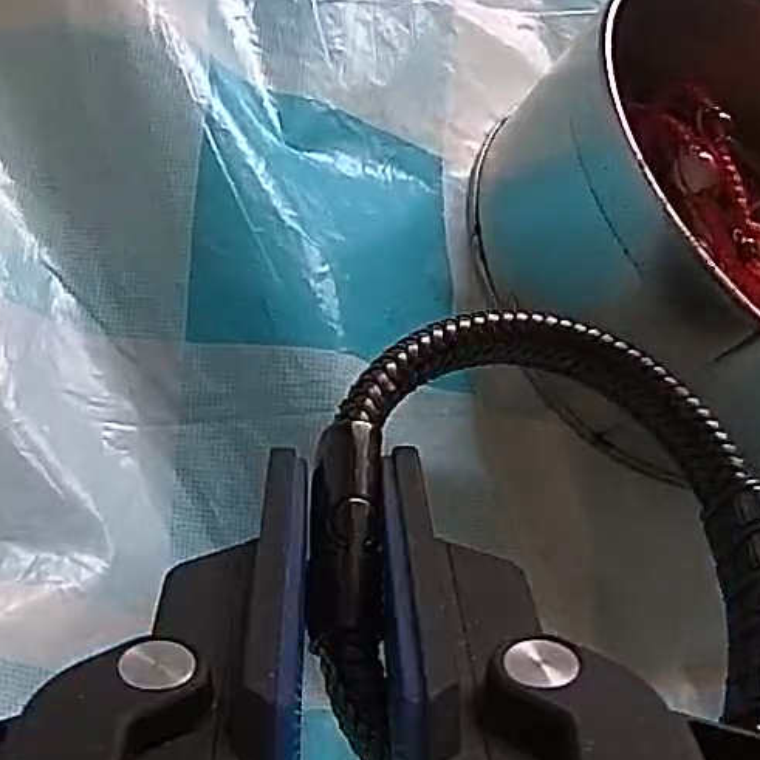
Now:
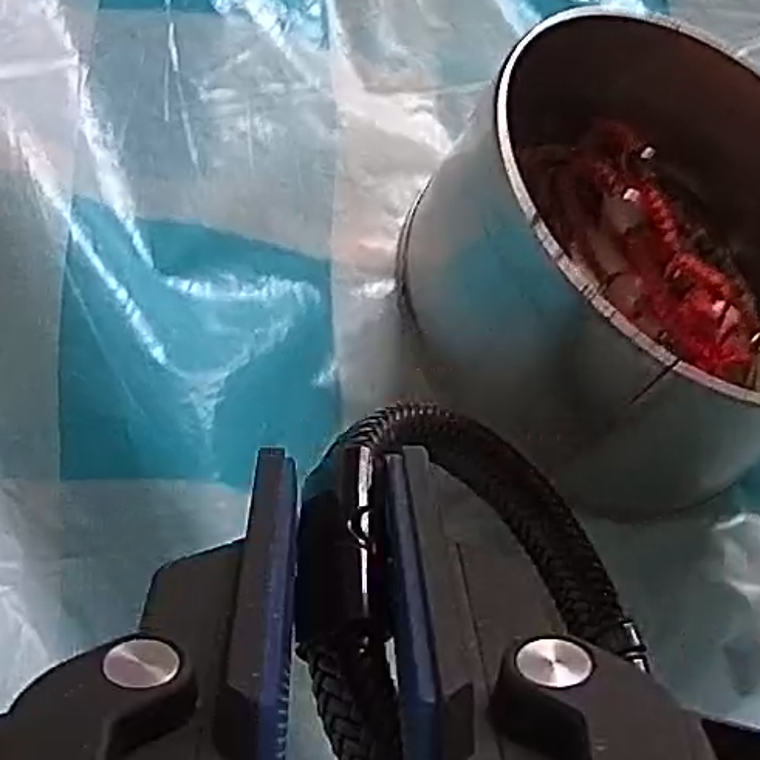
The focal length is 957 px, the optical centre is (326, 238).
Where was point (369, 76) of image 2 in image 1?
out of view
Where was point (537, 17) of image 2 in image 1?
out of view
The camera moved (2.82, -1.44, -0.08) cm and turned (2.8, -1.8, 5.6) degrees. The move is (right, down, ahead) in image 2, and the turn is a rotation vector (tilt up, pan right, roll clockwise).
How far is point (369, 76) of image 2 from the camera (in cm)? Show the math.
Same point in image 1: out of view, so can't triangulate
Depth by eye ≈ 22.5 cm
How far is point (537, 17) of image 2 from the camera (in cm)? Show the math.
Same point in image 1: out of view, so can't triangulate
Depth by eye ≈ 25.8 cm
